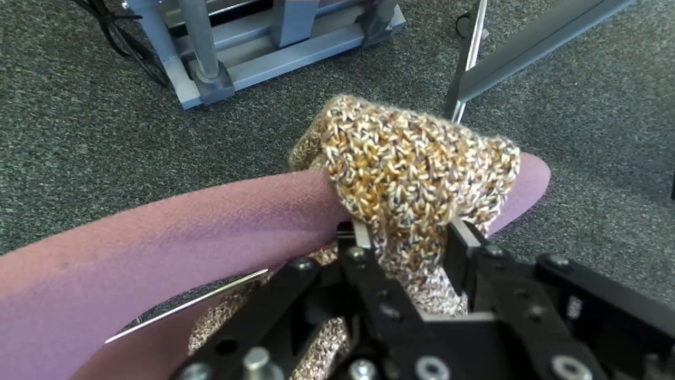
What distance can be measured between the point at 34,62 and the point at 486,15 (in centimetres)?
120.3

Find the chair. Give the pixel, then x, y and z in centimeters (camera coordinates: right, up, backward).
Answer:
(237, 216), at (-3.9, -1.1, -14.9)

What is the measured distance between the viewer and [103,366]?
42.0cm

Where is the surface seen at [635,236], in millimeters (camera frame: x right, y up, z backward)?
(943, -145, -1124)

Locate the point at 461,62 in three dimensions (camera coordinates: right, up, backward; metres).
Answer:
(0.331, 0.325, -0.923)

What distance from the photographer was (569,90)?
1.132 m

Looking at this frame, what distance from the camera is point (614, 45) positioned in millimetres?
1188

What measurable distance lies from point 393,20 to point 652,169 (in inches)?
38.69

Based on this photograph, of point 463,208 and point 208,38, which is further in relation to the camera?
point 208,38

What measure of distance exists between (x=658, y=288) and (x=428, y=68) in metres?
0.987

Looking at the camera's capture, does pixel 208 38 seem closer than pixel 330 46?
Yes

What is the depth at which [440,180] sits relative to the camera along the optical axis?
15.2cm

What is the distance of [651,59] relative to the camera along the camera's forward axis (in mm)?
1214

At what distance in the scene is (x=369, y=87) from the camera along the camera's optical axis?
99.0 centimetres

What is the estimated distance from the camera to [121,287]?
0.154 meters

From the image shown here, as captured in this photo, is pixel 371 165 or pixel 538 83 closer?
pixel 371 165

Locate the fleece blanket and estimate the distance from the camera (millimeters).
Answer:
(417, 164), 152 millimeters

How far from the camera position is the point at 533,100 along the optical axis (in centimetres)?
110.1

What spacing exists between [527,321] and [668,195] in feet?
4.930
